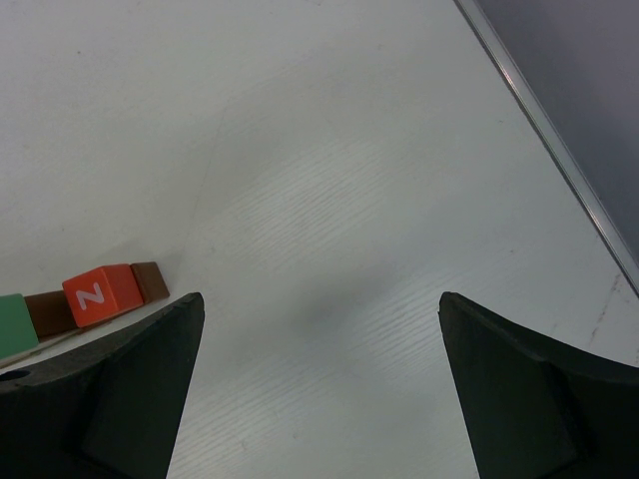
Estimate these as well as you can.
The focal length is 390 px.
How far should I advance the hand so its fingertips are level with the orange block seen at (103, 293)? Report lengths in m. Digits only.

0.044

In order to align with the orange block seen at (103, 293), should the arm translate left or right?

left

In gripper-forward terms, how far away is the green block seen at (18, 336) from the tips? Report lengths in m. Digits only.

0.009

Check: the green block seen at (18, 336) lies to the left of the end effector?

yes

